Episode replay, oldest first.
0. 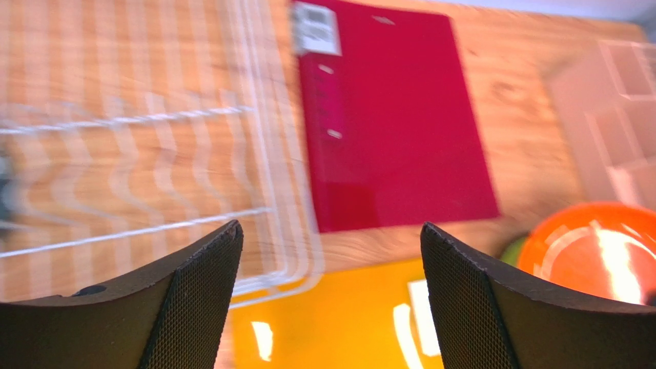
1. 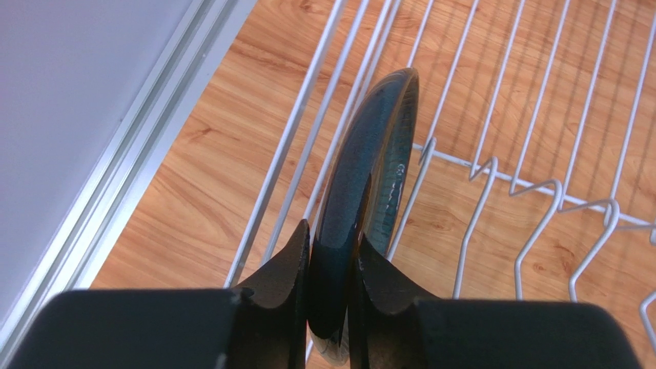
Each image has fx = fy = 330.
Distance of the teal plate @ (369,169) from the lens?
10.4 cm.

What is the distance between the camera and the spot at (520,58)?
25.0 cm.

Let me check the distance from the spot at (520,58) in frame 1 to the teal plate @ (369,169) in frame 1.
21.7 cm.

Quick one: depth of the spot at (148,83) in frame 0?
35.7 cm.

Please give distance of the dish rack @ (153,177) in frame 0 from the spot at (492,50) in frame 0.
49.8 cm.

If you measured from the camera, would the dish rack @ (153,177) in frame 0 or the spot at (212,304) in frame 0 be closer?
The spot at (212,304) in frame 0.

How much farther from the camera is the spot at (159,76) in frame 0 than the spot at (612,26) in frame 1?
10.9 cm.

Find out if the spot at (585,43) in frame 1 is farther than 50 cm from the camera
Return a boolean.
False

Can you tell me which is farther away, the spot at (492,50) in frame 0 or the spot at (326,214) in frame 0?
The spot at (492,50) in frame 0.

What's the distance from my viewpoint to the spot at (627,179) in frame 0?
45.5 cm.

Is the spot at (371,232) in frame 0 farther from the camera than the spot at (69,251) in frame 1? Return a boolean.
True

